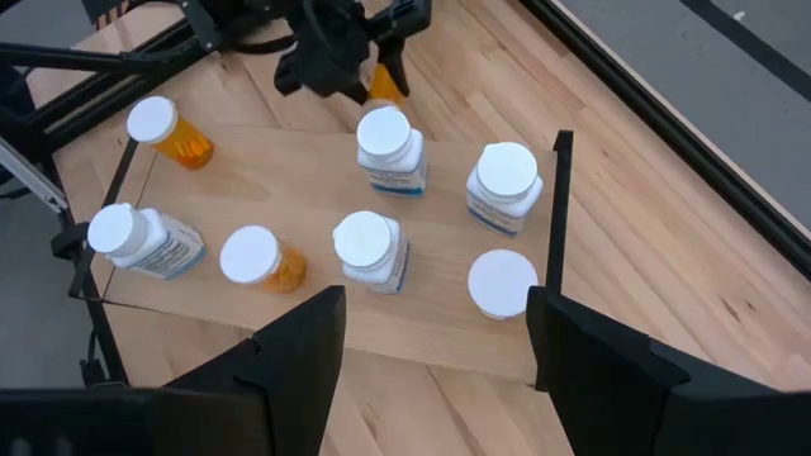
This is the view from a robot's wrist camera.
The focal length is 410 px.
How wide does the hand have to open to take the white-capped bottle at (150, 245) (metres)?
Somewhere near 0.051 m.
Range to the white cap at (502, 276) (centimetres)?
27.2 cm from the camera.
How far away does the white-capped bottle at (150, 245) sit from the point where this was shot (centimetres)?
32.7 cm from the camera.
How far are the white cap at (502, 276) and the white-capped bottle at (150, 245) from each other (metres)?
Estimated: 0.274 m.
